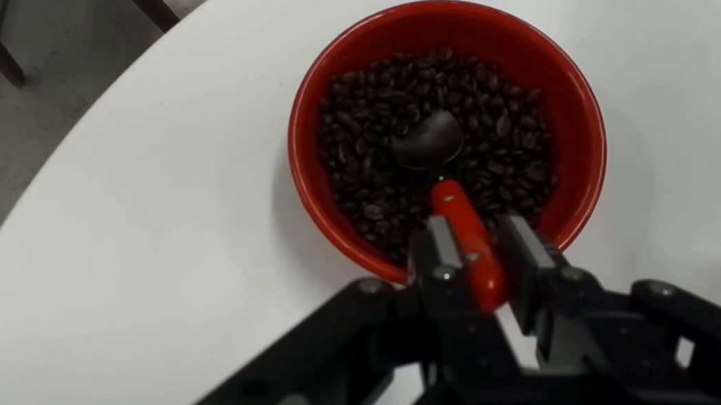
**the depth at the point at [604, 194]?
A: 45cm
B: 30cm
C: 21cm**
B

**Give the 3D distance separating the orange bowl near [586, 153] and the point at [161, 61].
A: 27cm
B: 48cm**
A

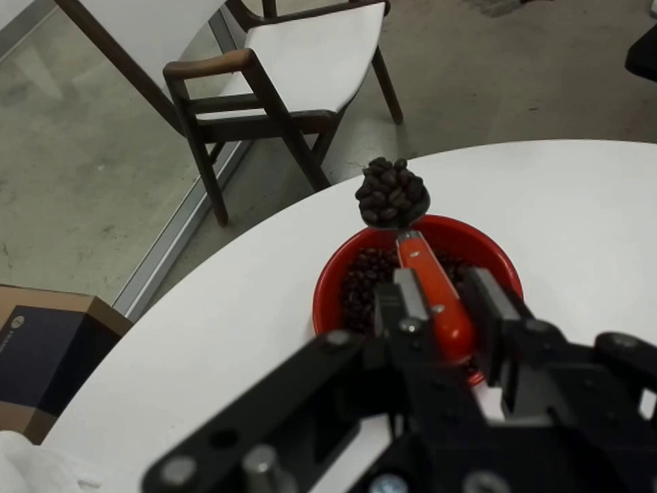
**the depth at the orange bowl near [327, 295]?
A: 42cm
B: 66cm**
A

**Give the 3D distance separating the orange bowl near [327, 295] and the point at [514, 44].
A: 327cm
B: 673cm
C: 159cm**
C

